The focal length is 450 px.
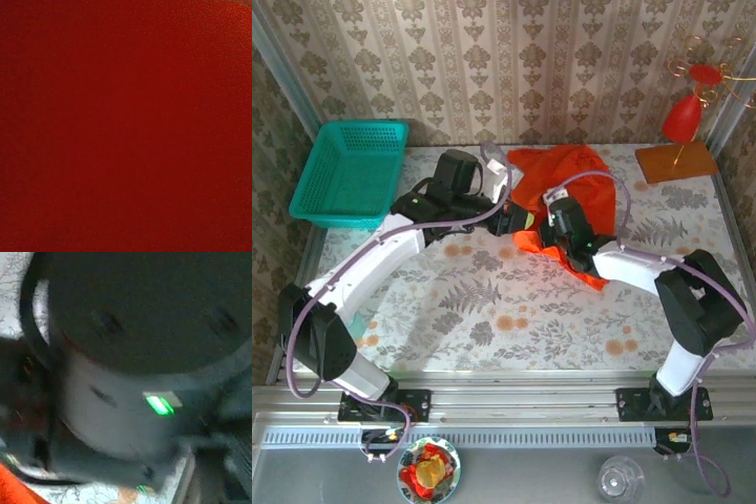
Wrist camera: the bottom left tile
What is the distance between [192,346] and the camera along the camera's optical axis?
0.107 m

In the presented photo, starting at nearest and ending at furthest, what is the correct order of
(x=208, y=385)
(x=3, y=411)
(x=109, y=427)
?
(x=208, y=385)
(x=109, y=427)
(x=3, y=411)

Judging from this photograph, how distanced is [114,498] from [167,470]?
0.962 feet

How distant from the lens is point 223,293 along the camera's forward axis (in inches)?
4.51

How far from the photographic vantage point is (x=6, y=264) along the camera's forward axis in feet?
1.565

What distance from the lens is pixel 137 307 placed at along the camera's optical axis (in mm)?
110

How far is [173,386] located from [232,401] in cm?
4.2

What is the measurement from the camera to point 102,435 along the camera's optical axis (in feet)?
0.447

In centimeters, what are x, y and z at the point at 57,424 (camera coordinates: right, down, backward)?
(-2.6, 1.8, -16.8)

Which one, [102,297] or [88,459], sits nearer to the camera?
[102,297]

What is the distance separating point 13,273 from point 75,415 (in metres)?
0.382

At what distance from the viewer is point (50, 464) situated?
17.6 centimetres

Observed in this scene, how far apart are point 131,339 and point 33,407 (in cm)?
7.6

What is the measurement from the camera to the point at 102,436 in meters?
0.137

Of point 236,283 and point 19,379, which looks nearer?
point 236,283

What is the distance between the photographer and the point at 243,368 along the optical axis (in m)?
0.109

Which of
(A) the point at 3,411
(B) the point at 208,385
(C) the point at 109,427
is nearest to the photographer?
(B) the point at 208,385

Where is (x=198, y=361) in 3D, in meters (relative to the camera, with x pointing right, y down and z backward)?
(0.016, -0.004, -0.106)

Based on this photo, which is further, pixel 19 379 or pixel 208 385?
pixel 19 379

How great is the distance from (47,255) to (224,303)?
47mm

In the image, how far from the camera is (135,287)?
4.44 inches

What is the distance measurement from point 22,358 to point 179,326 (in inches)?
3.42

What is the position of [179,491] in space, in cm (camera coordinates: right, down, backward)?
(5.8, 12.8, -52.8)
